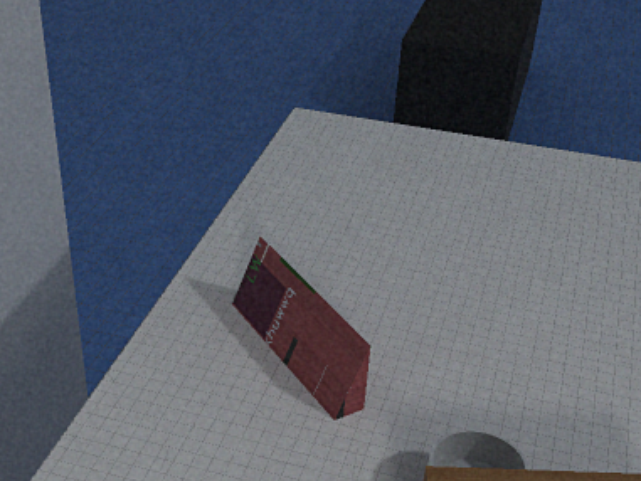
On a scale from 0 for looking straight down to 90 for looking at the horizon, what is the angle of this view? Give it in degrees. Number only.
57
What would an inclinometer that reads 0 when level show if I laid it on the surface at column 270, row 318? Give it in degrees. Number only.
67
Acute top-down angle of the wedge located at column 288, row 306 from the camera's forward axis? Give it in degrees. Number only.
34
